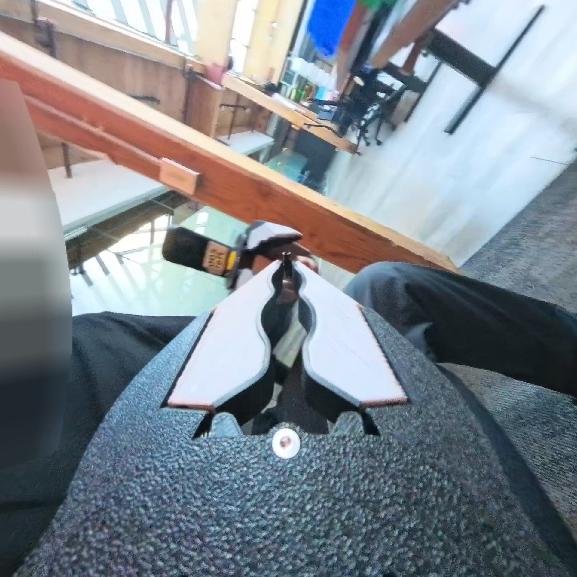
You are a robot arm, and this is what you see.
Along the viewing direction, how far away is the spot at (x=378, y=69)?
102.3 inches
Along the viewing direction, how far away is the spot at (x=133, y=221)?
121.9 inches
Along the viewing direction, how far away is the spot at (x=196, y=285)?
128.8 inches
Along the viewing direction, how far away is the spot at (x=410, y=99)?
104.6 inches
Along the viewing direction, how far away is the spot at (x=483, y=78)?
50.9 inches
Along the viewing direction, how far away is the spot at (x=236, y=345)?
3.2 inches
